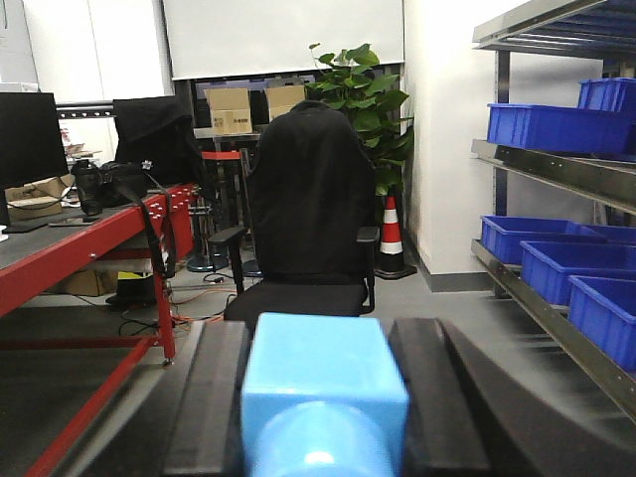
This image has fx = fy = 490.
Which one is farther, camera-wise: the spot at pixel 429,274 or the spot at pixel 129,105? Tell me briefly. The spot at pixel 429,274 is the farther one.
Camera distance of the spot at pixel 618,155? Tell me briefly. Approximately 1.90 meters.
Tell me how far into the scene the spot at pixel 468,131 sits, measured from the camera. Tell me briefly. It's about 2.62 meters away.
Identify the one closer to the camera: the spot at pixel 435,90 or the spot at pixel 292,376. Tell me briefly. The closer one is the spot at pixel 292,376.
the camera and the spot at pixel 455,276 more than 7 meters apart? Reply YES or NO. NO
